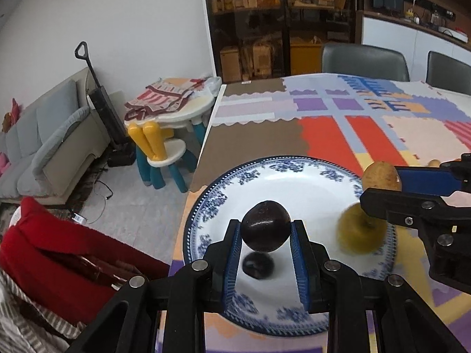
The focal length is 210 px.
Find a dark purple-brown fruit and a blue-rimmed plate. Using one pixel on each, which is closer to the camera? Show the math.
Dark purple-brown fruit: pixel (265, 229), depth ≈ 10.7 cm
Blue-rimmed plate: pixel (315, 190), depth ≈ 24.7 cm
Depths: 10.7 < 24.7
Closer: dark purple-brown fruit
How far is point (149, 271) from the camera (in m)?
0.31
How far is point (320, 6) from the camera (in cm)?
90.0
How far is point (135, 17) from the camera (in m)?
1.00
